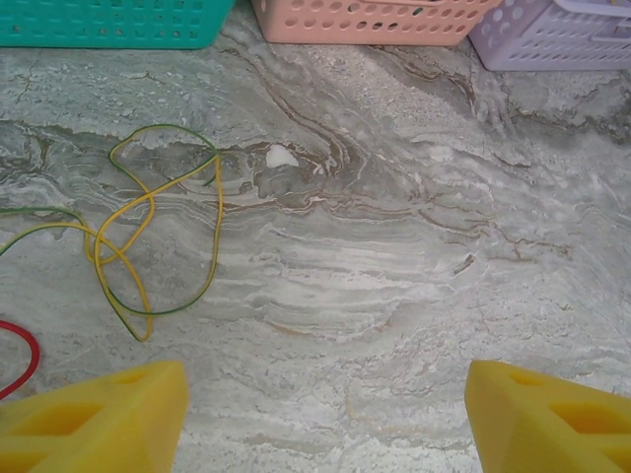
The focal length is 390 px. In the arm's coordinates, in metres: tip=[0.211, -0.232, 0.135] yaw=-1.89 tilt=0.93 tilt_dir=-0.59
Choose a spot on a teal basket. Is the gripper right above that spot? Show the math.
Teal basket: at (35, 24)
Where the gripper would land: (245, 399)
Gap right in the picture ~ -0.134 m
Gap up in the picture ~ 0.183 m
Picture right, in the arm's axes = (cos(yaw), sin(yaw)) = (cos(-1.89), sin(-1.89)) = (-0.314, -0.949)
Picture up, in the arm's axes = (-sin(yaw), cos(yaw)) = (0.949, -0.314)
Move = gap right * picture right + gap up * picture up = -0.134 * (-0.314, -0.949) + 0.183 * (0.949, -0.314) = (0.216, 0.070) m
Target = tip + move = (0.211, -0.232) + (0.216, 0.070) = (0.427, -0.162) m
Length of the move = sqrt(0.216**2 + 0.070**2) = 0.227 m
Lined up (within 0.02 m)? 0.227 >= 0.02, so no
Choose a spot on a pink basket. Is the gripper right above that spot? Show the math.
Pink basket: at (312, 22)
Where the gripper would land: (245, 399)
Gap right in the picture ~ 0.020 m
Gap up in the picture ~ 0.251 m
Picture right, in the arm's axes = (cos(yaw), sin(yaw)) = (cos(-1.89), sin(-1.89)) = (-0.314, -0.949)
Picture up, in the arm's axes = (-sin(yaw), cos(yaw)) = (0.949, -0.314)
Move = gap right * picture right + gap up * picture up = 0.020 * (-0.314, -0.949) + 0.251 * (0.949, -0.314) = (0.232, -0.098) m
Target = tip + move = (0.211, -0.232) + (0.232, -0.098) = (0.443, -0.330) m
Length of the move = sqrt(0.232**2 + (-0.098)**2) = 0.252 m
Lined up (within 0.02 m)? 0.252 >= 0.02, so no
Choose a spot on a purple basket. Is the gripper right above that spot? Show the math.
Purple basket: at (523, 34)
Where the gripper would land: (245, 399)
Gap right in the picture ~ 0.199 m
Gap up in the picture ~ 0.285 m
Picture right, in the arm's axes = (cos(yaw), sin(yaw)) = (cos(-1.89), sin(-1.89)) = (-0.314, -0.949)
Picture up, in the arm's axes = (-sin(yaw), cos(yaw)) = (0.949, -0.314)
Move = gap right * picture right + gap up * picture up = 0.199 * (-0.314, -0.949) + 0.285 * (0.949, -0.314) = (0.208, -0.278) m
Target = tip + move = (0.211, -0.232) + (0.208, -0.278) = (0.419, -0.510) m
Length of the move = sqrt(0.208**2 + (-0.278)**2) = 0.347 m
Lined up (within 0.02 m)? 0.347 >= 0.02, so no
